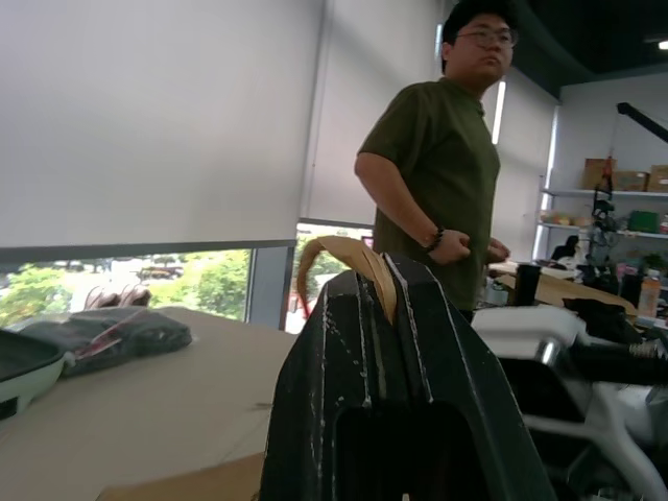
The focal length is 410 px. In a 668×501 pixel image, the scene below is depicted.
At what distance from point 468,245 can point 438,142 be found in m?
0.277

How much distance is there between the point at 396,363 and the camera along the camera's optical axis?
2.52 inches

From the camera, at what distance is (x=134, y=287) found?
1129mm

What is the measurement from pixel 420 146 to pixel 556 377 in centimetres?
96.0

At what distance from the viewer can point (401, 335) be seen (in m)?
0.067

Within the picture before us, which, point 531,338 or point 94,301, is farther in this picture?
point 94,301

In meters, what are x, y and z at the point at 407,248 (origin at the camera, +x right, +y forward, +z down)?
(0.192, 1.074, 0.000)

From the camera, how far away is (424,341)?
64 millimetres

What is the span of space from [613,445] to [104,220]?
94.3 cm

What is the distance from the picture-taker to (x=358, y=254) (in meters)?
0.084

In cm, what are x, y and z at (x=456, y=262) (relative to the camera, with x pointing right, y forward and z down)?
(31.9, 106.9, 3.6)

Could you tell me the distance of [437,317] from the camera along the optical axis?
0.069 metres

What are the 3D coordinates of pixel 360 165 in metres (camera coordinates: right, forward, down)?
(0.069, 1.052, -0.212)

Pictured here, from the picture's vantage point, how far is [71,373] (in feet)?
1.606

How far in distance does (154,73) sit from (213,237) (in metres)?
0.448

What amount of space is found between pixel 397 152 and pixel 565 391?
0.943 meters

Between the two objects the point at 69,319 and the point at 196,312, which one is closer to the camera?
the point at 69,319

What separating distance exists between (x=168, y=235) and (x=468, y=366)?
3.495ft

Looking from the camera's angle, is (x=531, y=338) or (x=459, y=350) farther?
(x=531, y=338)

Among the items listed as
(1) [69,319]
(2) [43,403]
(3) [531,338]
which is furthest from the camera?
(1) [69,319]

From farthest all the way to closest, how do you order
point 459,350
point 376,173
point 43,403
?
1. point 376,173
2. point 43,403
3. point 459,350

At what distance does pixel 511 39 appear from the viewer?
3.538ft

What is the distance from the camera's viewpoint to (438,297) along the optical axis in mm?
74
